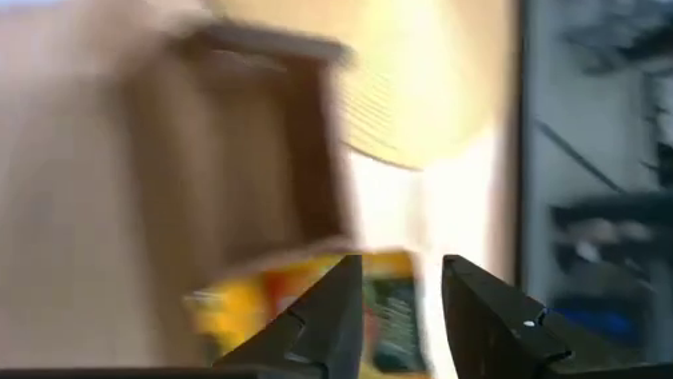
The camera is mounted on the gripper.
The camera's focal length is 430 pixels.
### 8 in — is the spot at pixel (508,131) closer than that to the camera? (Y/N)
N

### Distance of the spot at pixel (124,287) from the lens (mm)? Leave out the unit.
176

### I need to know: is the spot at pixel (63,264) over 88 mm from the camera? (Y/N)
Y

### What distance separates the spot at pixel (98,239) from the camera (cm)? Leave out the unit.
17.2

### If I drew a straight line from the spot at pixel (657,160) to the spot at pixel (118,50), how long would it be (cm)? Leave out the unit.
414.3

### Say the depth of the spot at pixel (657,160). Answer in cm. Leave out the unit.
332.2

